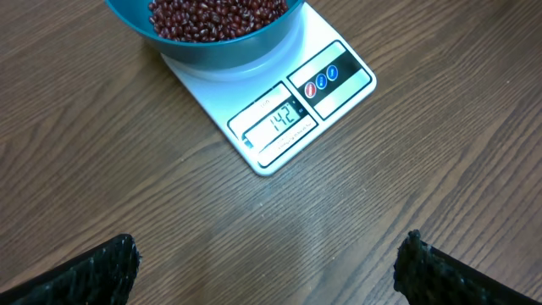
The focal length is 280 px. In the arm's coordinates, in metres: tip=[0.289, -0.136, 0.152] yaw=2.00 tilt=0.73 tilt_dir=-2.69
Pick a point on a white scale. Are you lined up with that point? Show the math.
White scale: at (273, 100)
Going straight down, the gripper lands at: (273, 238)
Error right in the picture ≈ -0.001 m
Error up in the picture ≈ 0.125 m
Picture right, in the arm's axes = (cos(yaw), sin(yaw)) = (cos(2.00), sin(2.00)) = (-0.416, 0.909)
Picture up, in the arm's axes = (-sin(yaw), cos(yaw)) = (-0.909, -0.416)
Move = error right * picture right + error up * picture up = -0.001 * (-0.416, 0.909) + 0.125 * (-0.909, -0.416) = (-0.113, -0.053) m
Goal = tip + move = (0.289, -0.136) + (-0.113, -0.053) = (0.176, -0.189) m
Distance to move = sqrt((-0.113)^2 + (-0.053)^2) = 0.125 m
Lined up (within 0.02 m)? 0.125 >= 0.02, so no
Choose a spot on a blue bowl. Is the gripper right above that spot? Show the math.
Blue bowl: at (223, 54)
Going straight down, the gripper lands at: (273, 238)
Error right in the picture ≈ -0.037 m
Error up in the picture ≈ 0.128 m
Picture right, in the arm's axes = (cos(yaw), sin(yaw)) = (cos(2.00), sin(2.00)) = (-0.416, 0.909)
Picture up, in the arm's axes = (-sin(yaw), cos(yaw)) = (-0.909, -0.416)
Move = error right * picture right + error up * picture up = -0.037 * (-0.416, 0.909) + 0.128 * (-0.909, -0.416) = (-0.101, -0.087) m
Goal = tip + move = (0.289, -0.136) + (-0.101, -0.087) = (0.188, -0.223) m
Distance to move = sqrt((-0.101)^2 + (-0.087)^2) = 0.133 m
Lined up (within 0.02 m)? 0.133 >= 0.02, so no
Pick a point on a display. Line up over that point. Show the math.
Display: at (283, 118)
Going straight down, the gripper lands at: (273, 238)
Error right in the picture ≈ 0.008 m
Error up in the picture ≈ 0.109 m
Picture right, in the arm's axes = (cos(yaw), sin(yaw)) = (cos(2.00), sin(2.00)) = (-0.416, 0.909)
Picture up, in the arm's axes = (-sin(yaw), cos(yaw)) = (-0.909, -0.416)
Move = error right * picture right + error up * picture up = 0.008 * (-0.416, 0.909) + 0.109 * (-0.909, -0.416) = (-0.102, -0.038) m
Goal = tip + move = (0.289, -0.136) + (-0.102, -0.038) = (0.187, -0.174) m
Distance to move = sqrt((-0.102)^2 + (-0.038)^2) = 0.109 m
Already lined up (within 0.02 m)? 0.109 >= 0.02, so no
